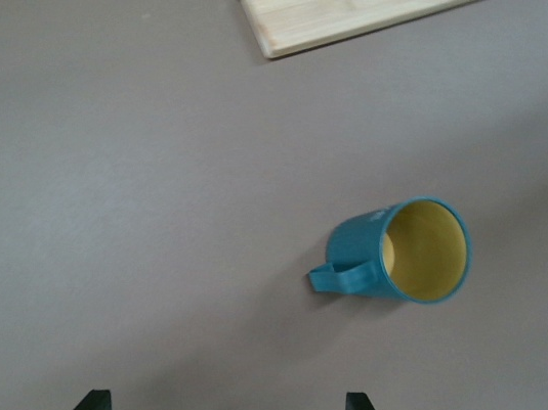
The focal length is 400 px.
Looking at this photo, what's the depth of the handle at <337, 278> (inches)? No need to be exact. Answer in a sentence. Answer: In this image, the depth of the handle at <337, 278> is roughly 12 inches.
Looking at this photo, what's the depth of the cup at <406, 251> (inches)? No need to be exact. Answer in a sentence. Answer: In this image, the depth of the cup at <406, 251> is roughly 14 inches.
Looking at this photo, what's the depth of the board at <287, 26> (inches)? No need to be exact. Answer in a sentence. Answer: In this image, the depth of the board at <287, 26> is roughly 14 inches.
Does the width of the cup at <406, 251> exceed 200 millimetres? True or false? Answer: false
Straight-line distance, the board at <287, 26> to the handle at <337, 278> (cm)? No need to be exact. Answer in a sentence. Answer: Measured point to point, the board at <287, 26> and the handle at <337, 278> are 24 centimetres apart.
